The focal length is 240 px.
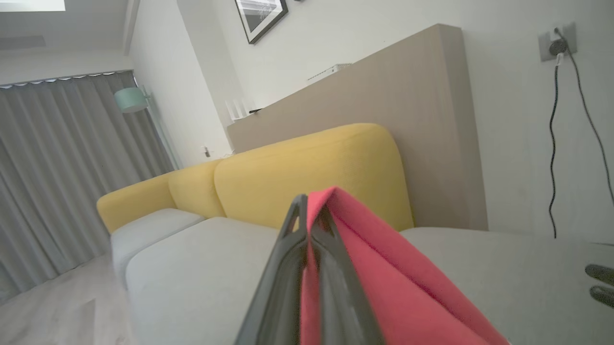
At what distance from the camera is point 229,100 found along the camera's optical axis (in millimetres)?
1781

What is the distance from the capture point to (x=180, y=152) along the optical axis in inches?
106.68

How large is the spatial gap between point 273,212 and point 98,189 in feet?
9.230

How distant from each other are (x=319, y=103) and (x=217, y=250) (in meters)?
0.761

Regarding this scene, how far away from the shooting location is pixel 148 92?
9.049ft

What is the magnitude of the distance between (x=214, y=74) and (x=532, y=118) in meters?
1.822

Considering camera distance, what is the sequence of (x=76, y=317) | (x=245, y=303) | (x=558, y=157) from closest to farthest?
(x=245, y=303), (x=558, y=157), (x=76, y=317)

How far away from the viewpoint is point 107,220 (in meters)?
2.125

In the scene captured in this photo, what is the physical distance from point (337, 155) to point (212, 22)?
1688 mm

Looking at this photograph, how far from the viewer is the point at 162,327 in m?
0.586

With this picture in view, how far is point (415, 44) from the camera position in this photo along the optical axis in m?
0.713

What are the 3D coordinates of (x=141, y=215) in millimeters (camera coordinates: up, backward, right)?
(-316, -2254, -1620)

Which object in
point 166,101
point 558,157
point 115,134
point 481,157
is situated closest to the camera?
point 558,157

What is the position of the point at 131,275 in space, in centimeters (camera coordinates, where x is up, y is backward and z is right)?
(-41.1, -101.6, -78.4)

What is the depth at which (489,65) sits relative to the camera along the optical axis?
0.763 m

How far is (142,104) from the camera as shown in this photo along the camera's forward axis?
2.589 meters

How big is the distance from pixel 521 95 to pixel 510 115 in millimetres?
69

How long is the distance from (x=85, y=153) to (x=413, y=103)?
3.442m

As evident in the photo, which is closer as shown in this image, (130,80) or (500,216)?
(500,216)

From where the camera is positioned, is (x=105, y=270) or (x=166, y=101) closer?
(x=105, y=270)

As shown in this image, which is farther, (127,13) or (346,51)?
(127,13)

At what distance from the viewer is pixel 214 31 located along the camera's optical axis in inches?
67.33

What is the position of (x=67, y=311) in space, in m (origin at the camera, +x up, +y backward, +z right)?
(-0.900, -1.531, -1.677)
